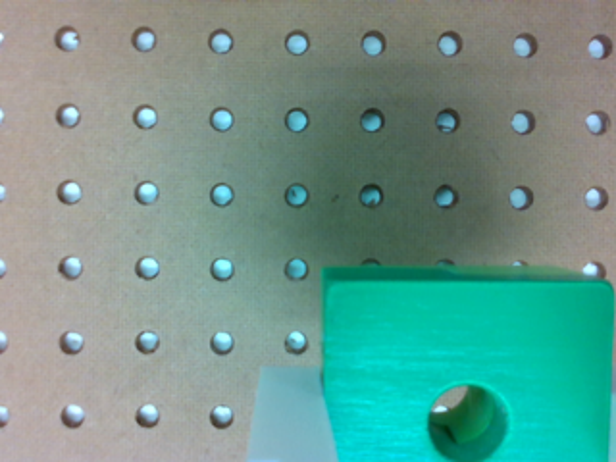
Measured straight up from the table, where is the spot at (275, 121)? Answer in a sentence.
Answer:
Its height is 0.000 m.
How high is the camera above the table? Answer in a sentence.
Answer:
The camera is at 0.200 m.
